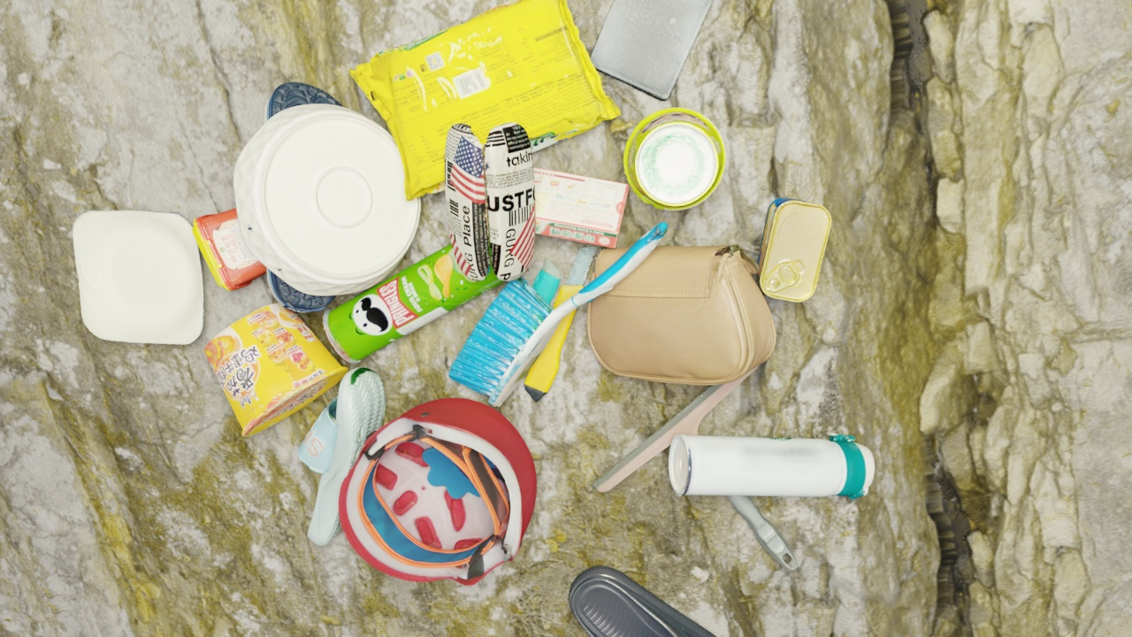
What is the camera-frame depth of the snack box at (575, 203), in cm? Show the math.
Edges: (534, 196), (624, 212)
Physical size across the view: about 9.9 cm
Apparent size = sqrt((624 - 534)^2 + (212 - 196)^2) = 91 px
Focal length: about 810 px
Depth = focal length * physical size / apparent size = 810 * 9.9 / 91 = 88.1 cm
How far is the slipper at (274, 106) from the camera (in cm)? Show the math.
Edges: (303, 82), (303, 312)
Physical size across the view: about 25.9 cm
Apparent size = 312 - 82 = 230 px
Depth = focal length * physical size / apparent size = 810 * 25.9 / 230 = 91.2 cm
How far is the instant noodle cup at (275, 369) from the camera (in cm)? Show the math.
Edges: (242, 434), (346, 367)
Physical size across the view: about 14.5 cm
Apparent size = sqrt((346 - 242)^2 + (434 - 367)^2) = 124 px
Depth = focal length * physical size / apparent size = 810 * 14.5 / 124 = 94.7 cm
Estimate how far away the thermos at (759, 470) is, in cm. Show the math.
Edges: (668, 463), (875, 466)
Physical size across the view: about 23.1 cm
Apparent size = sqrt((875 - 668)^2 + (466 - 463)^2) = 207 px
Depth = focal length * physical size / apparent size = 810 * 23.1 / 207 = 90.4 cm
